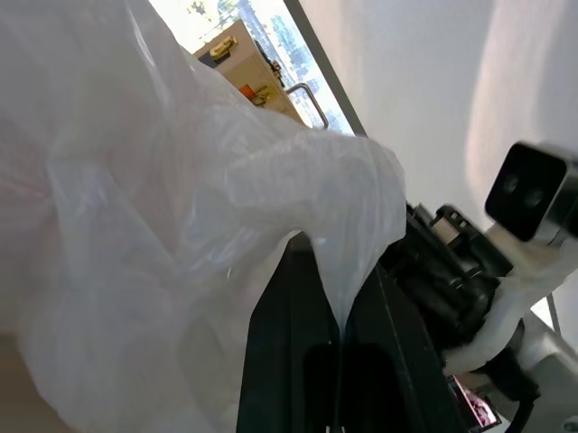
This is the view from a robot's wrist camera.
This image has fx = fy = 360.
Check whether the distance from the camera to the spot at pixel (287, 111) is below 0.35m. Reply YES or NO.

NO

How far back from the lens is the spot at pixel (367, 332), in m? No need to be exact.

0.06m

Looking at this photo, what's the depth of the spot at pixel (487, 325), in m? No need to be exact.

0.15m

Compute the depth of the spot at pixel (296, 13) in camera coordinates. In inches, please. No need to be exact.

33in

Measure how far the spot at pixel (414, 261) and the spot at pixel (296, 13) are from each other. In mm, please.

854mm

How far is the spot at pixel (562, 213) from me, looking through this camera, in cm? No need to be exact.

15cm

